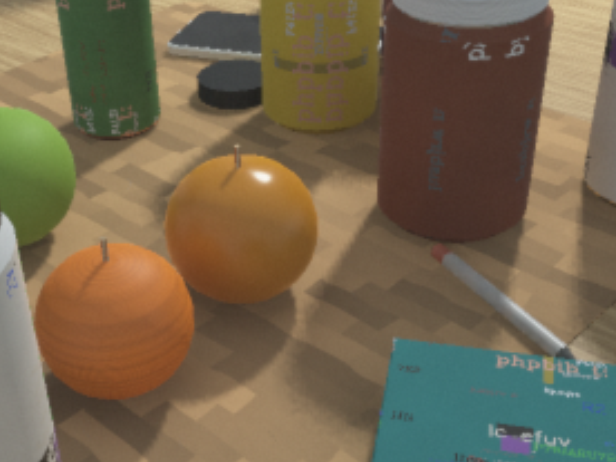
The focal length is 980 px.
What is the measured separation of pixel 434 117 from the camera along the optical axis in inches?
17.46

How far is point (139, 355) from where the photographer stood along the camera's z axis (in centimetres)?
35.9

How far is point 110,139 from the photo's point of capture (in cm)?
57.2

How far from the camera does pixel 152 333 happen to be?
1.180 feet

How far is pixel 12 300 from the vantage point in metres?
0.243

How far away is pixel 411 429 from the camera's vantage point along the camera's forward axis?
339mm

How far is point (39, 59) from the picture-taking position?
67.9cm

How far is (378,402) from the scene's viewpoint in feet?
1.277

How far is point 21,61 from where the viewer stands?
2.227ft
